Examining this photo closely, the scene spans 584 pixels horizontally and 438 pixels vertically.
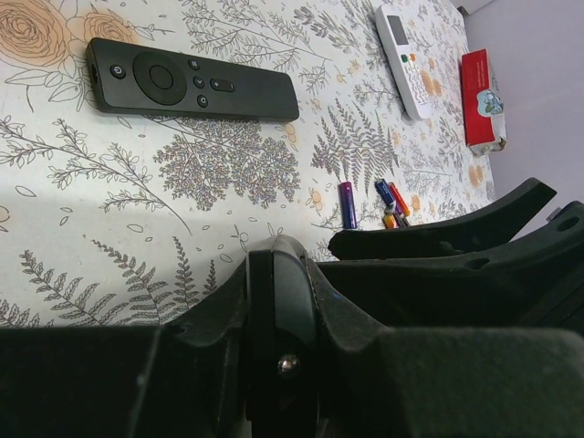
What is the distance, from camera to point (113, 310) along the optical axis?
0.578 feet

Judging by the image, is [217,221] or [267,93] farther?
[267,93]

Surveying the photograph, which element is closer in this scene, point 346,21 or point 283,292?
point 283,292

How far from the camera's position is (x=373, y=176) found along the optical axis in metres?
0.37

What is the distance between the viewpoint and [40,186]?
16.4cm

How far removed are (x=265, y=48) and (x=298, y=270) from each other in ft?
0.80

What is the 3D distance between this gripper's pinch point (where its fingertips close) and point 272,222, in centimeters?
11.3

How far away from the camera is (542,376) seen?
0.03 metres

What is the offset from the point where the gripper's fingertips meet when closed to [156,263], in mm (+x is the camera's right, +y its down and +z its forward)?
(-69, 4, 46)

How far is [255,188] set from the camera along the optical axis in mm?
254

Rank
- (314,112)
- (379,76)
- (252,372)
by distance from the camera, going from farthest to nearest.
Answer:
(379,76) → (314,112) → (252,372)

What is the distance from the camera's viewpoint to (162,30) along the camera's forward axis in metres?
0.22

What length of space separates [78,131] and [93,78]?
0.095ft

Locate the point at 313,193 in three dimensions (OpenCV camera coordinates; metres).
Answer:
(0.024, -0.024, 0.298)

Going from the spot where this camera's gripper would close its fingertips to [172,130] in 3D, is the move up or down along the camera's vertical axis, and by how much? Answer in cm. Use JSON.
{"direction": "up", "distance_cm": 7.4}

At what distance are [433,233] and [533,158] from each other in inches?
24.38

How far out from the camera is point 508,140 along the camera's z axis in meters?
0.70

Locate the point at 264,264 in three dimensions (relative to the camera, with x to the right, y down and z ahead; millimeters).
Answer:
(-6, 11, 97)

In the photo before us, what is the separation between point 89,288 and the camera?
0.560 ft

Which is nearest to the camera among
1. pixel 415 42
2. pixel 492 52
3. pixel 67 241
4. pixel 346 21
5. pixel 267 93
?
pixel 67 241

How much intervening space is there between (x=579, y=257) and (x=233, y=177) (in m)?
0.19

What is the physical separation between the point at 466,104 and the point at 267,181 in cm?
51.1

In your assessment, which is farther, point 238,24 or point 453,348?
point 238,24

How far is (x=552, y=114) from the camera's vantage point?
65.0 centimetres

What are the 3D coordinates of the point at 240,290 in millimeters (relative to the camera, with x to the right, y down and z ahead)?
(-13, 20, 103)

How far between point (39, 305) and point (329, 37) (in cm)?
33.7

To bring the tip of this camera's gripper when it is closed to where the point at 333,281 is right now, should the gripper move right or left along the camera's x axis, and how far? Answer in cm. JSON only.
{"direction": "right", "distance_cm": 2.5}
